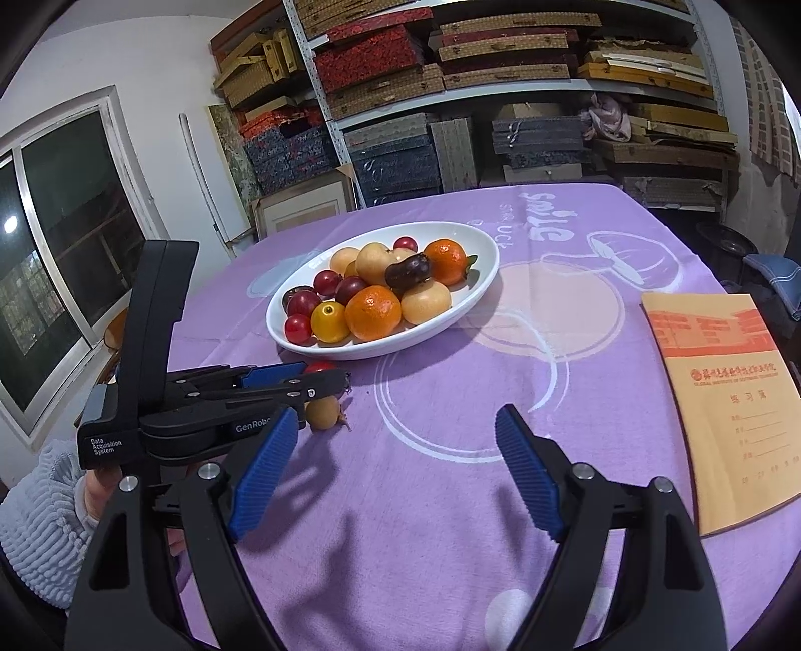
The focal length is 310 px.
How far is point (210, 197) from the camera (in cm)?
131.0
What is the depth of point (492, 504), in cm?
14.2
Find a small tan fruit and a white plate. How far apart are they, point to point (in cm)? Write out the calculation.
Small tan fruit: pixel (374, 258), depth: about 28.4 cm
White plate: pixel (474, 240), depth: about 33.5 cm
Difference across the image: about 11.6 cm
Depth difference = 33.5 - 28.4 = 5.1 cm
Distance = sqrt(difference across the image^2 + depth difference^2) = sqrt(11.6^2 + 5.1^2) = 12.7 cm
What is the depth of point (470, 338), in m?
0.255
